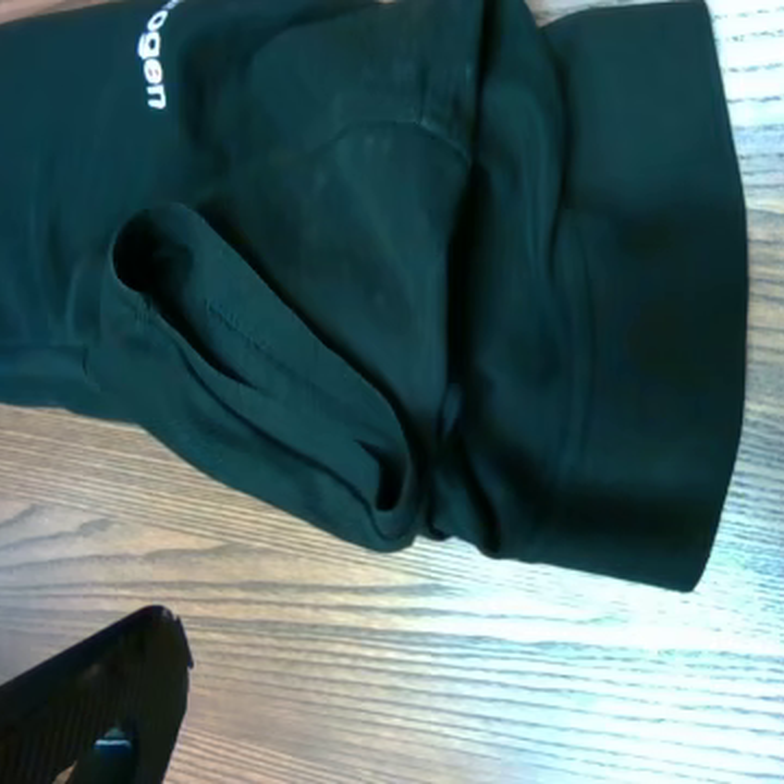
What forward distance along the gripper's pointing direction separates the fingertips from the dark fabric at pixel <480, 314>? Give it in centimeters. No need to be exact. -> 16 centimeters
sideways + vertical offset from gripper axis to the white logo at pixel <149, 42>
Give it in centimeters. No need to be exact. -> left by 12 centimeters, up by 8 centimeters
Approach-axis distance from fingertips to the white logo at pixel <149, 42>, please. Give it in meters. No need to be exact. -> 0.20 meters
